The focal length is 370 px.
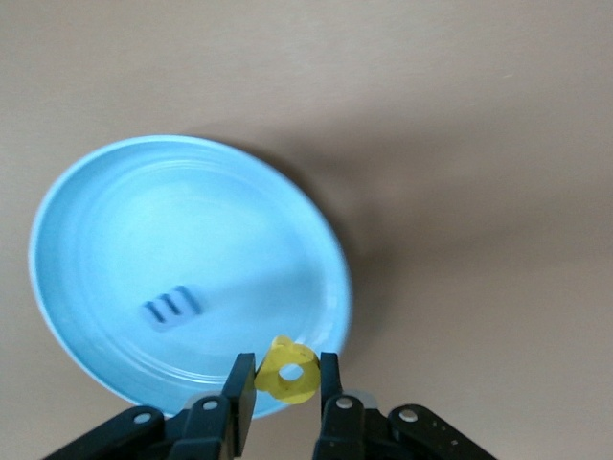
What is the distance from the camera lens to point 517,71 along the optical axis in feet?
0.633

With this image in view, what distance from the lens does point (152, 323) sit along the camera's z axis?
0.254 meters

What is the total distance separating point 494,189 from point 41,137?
27.2 centimetres

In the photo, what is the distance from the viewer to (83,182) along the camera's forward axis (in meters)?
0.211

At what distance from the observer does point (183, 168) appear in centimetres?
21.4

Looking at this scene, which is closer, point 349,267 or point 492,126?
point 492,126

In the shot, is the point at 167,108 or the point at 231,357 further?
the point at 231,357

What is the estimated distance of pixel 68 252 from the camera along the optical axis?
0.763 feet

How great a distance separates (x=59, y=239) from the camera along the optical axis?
22.7 centimetres

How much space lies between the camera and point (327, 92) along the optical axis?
203mm

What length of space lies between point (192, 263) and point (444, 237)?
0.160 meters

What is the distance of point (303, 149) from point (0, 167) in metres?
0.192

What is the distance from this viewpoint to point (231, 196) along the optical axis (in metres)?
0.221

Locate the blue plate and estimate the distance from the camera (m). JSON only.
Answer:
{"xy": [143, 210], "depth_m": 0.229}

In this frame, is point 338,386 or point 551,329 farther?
point 551,329

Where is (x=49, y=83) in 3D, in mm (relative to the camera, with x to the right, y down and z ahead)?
(-150, -87, 212)

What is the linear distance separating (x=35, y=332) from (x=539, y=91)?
36.7cm

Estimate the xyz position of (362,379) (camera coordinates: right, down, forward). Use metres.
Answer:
(0.038, 0.104, 0.267)
